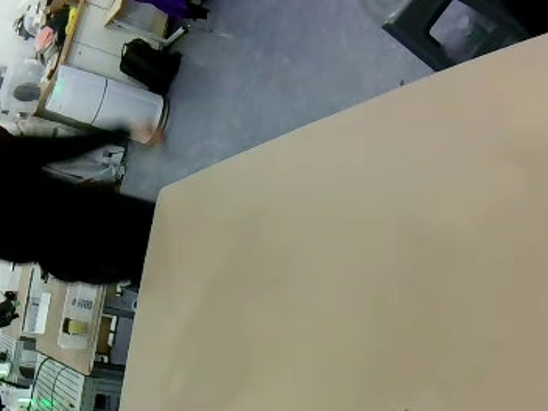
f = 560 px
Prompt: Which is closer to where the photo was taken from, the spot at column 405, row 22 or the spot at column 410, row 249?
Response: Going with the spot at column 410, row 249.

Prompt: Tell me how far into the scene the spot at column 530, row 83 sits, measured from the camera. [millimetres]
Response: The depth is 531 mm.

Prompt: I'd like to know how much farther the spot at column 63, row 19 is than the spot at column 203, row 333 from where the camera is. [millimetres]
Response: That's about 3339 mm.

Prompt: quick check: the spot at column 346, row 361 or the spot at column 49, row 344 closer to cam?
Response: The spot at column 346, row 361 is closer.

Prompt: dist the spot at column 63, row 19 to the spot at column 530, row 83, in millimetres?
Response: ~4476 mm

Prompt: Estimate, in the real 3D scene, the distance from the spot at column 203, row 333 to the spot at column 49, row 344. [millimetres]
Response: roughly 1489 mm

